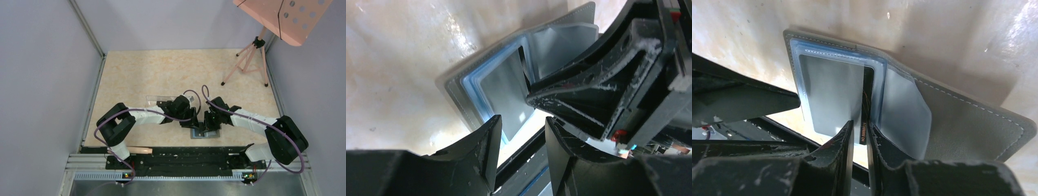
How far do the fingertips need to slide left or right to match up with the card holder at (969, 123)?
Right 2.6 in
